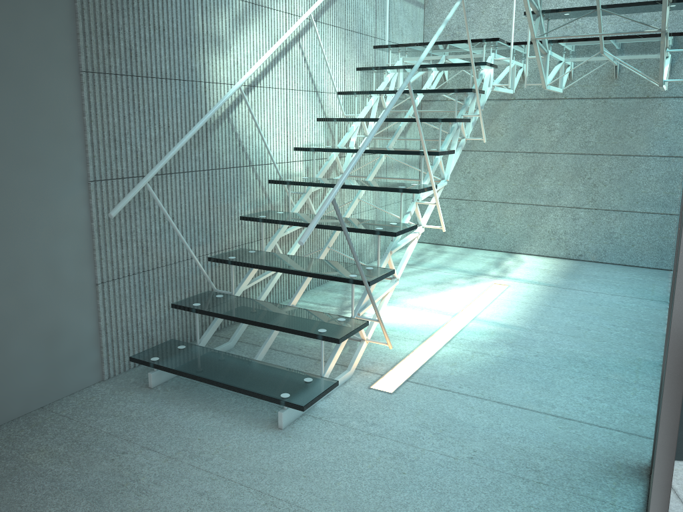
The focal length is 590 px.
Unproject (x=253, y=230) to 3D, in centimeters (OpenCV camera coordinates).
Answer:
(-47, -3, 314)

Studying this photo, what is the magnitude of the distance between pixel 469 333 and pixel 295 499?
1.54 meters

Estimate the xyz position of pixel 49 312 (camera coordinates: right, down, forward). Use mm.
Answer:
(-1069, 281, 2160)

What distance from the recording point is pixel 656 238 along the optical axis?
4.24 metres

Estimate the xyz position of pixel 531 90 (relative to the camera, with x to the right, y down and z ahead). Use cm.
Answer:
(145, -111, 450)

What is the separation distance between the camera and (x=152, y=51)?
7.99 ft

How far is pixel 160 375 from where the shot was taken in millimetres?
2355

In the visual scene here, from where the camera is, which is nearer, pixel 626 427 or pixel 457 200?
pixel 626 427

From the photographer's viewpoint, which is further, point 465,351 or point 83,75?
point 465,351

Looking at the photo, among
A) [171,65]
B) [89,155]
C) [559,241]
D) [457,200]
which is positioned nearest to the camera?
[89,155]

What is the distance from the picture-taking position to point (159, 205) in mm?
2430

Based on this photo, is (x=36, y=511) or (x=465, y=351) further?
(x=465, y=351)

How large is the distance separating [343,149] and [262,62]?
0.59 m

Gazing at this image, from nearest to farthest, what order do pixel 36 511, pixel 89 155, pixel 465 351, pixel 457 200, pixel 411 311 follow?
pixel 36 511
pixel 89 155
pixel 465 351
pixel 411 311
pixel 457 200

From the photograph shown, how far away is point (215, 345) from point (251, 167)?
93 cm

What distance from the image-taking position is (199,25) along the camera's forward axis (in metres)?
2.66

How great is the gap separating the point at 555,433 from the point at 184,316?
1.67 meters

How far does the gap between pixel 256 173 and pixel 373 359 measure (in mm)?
1171

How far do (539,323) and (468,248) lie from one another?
1885 millimetres

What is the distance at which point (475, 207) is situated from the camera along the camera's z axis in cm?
487

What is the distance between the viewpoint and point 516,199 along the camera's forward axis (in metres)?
4.69

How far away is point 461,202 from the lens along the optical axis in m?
4.92

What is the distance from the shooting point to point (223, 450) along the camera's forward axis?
189 centimetres
